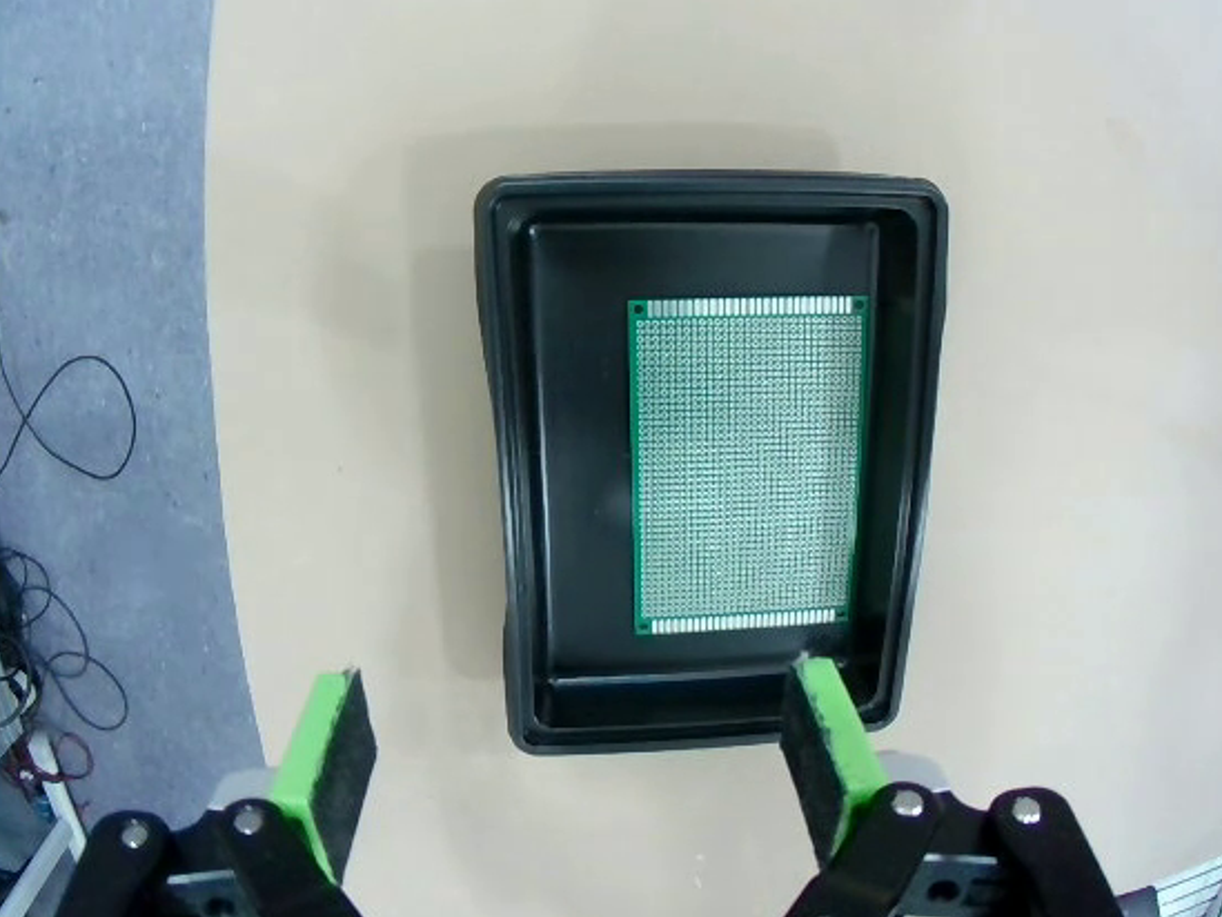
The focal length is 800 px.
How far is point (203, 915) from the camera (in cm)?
9.2
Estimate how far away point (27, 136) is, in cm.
101.1
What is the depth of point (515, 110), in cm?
23.4
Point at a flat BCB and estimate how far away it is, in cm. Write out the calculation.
Location: (749, 466)
Endpoints: (633, 466), (860, 466)
Span in the image = 860 - 633 = 227 px
Real span ~ 7.9 cm
Distance from the camera = focal length * real span / span in the image = 800 * 7.9 / 227 = 27.8 cm
